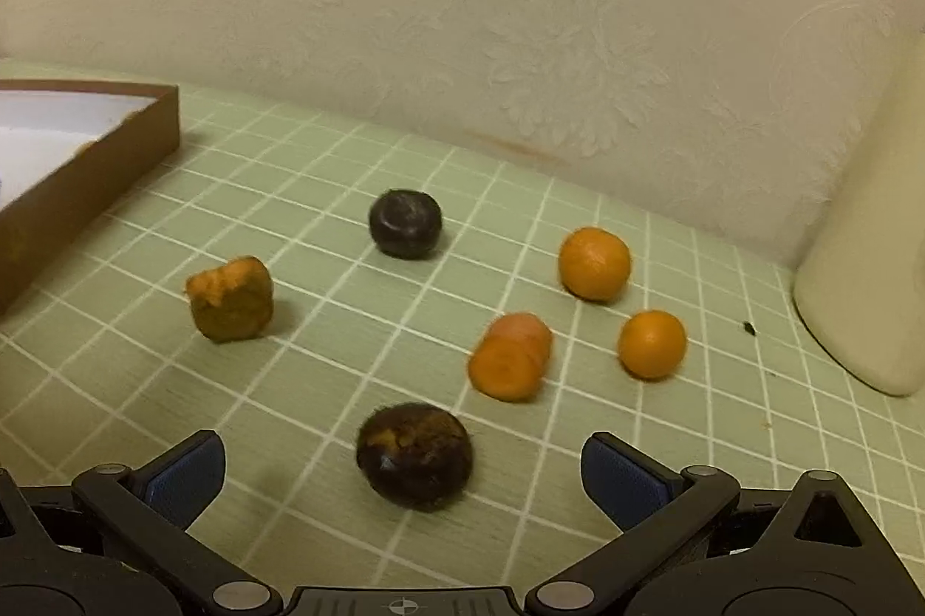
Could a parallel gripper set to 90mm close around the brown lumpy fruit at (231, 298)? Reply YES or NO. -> YES
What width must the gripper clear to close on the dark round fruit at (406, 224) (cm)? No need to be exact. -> 4cm
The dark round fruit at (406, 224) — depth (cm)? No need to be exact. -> 28cm
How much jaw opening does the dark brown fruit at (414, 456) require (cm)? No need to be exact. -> 4cm
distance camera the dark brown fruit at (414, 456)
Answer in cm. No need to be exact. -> 17cm
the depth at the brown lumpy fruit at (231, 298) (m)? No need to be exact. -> 0.21m
